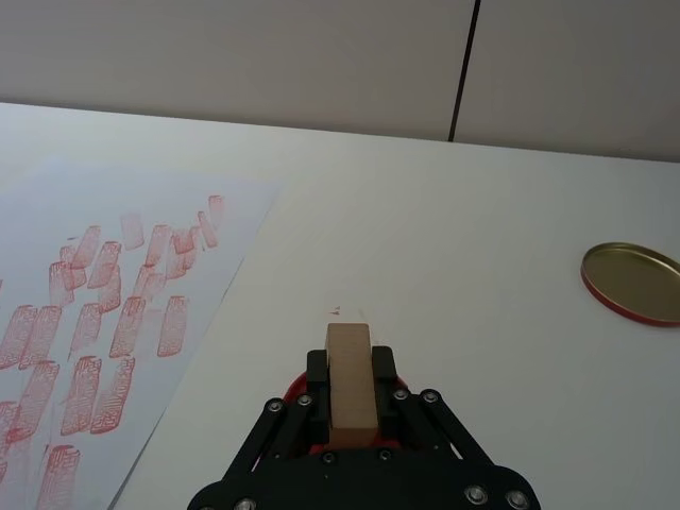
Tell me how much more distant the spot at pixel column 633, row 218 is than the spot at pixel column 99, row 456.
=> 11.1 centimetres
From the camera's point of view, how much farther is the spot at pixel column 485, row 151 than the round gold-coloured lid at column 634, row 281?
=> 10.0 centimetres
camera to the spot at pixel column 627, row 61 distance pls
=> 30.8 centimetres
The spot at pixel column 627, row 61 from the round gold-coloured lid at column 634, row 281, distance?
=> 17.2 centimetres
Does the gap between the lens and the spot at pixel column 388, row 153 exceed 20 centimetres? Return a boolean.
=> true
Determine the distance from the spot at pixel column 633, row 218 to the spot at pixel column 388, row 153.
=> 18.8 centimetres
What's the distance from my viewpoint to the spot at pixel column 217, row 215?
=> 30.0 centimetres
